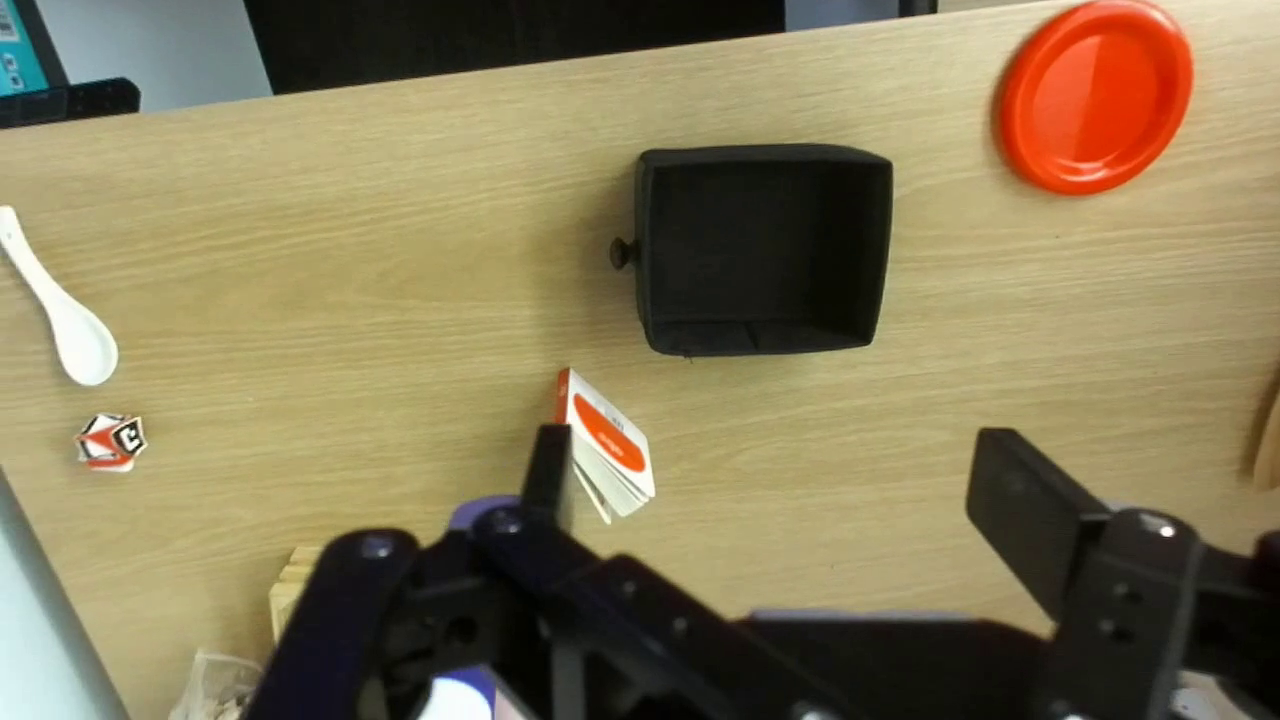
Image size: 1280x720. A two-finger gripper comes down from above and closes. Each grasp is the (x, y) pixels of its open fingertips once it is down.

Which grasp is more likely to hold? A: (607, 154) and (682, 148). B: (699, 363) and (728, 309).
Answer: B

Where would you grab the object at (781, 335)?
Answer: [[748, 363], [754, 308]]

